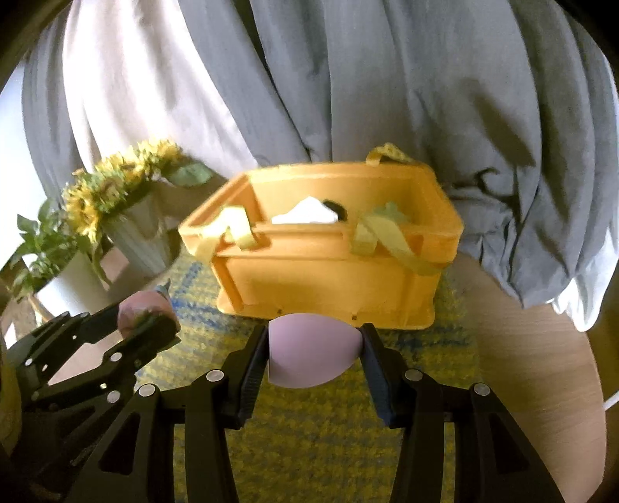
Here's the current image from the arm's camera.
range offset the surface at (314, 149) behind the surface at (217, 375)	308 millimeters
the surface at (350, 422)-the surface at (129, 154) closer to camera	the surface at (350, 422)
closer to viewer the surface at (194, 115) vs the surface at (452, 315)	the surface at (452, 315)
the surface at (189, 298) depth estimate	353 millimeters
